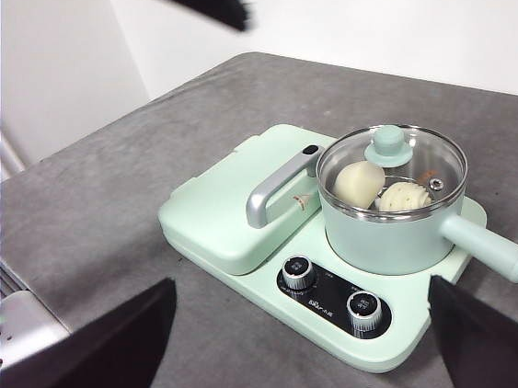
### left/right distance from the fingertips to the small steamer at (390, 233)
Right: 3.4 in.

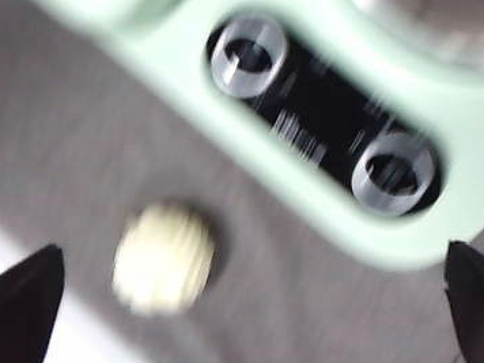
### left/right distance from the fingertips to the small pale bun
Left: 2.0 in.

